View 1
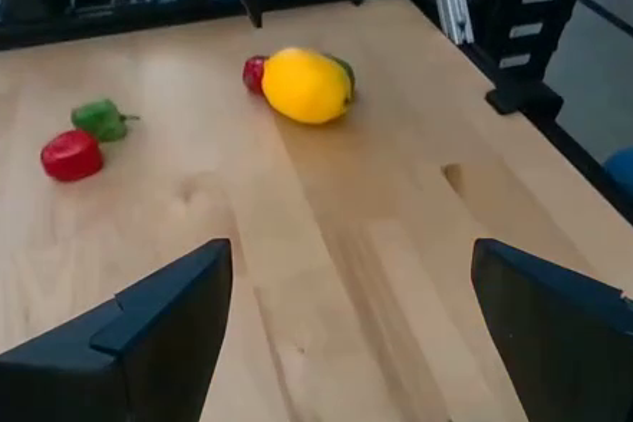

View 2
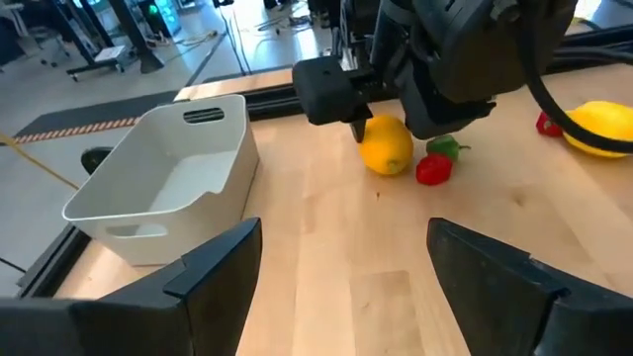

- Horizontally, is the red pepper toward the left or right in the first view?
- Left.
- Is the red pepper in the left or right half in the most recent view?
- Right.
